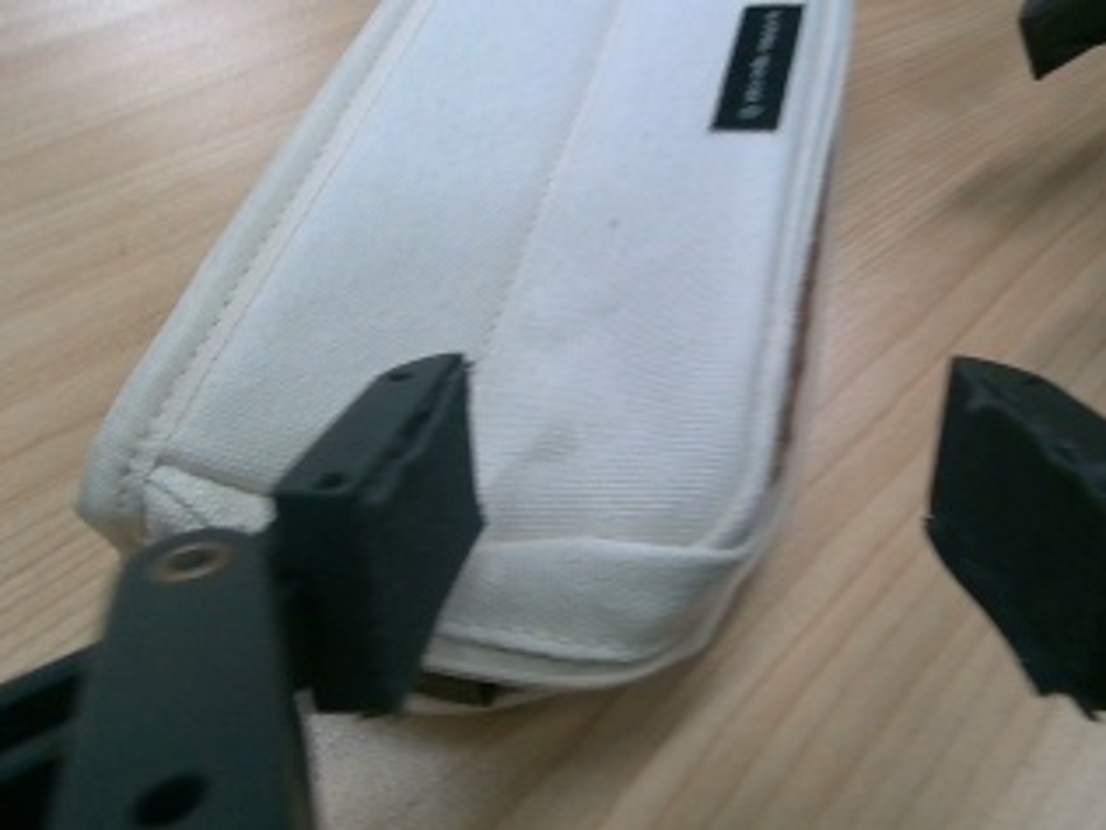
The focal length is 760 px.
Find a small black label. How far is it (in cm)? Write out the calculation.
Position in the image: (757, 75)
Edges: (728, 60), (789, 73)
Size in pixels = √((789 − 728)² + (73 − 60)²) = 62 px
True size ≈ 1.3 cm
Depth = focal length × true size / size in pixels = 760 × 1.3 / 62 = 15.9 cm
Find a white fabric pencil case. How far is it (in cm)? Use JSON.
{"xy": [537, 201], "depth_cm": 14.0}
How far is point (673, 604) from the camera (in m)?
0.103
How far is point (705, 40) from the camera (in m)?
0.153
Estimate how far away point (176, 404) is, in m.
0.109
